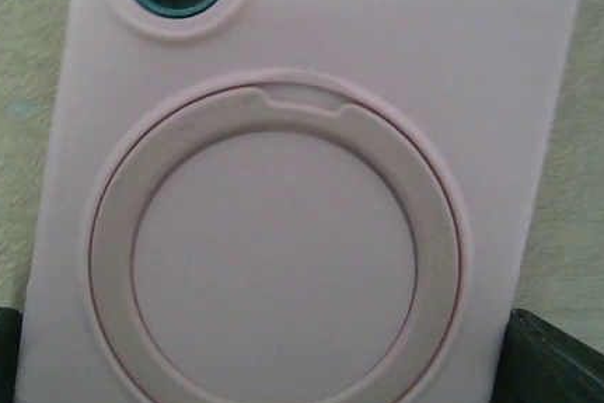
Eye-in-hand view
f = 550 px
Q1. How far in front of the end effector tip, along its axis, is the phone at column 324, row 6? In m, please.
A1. 0.009 m more.

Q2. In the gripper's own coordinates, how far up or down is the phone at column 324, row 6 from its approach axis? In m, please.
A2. Go 0.056 m up.

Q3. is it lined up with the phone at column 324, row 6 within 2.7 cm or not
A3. no

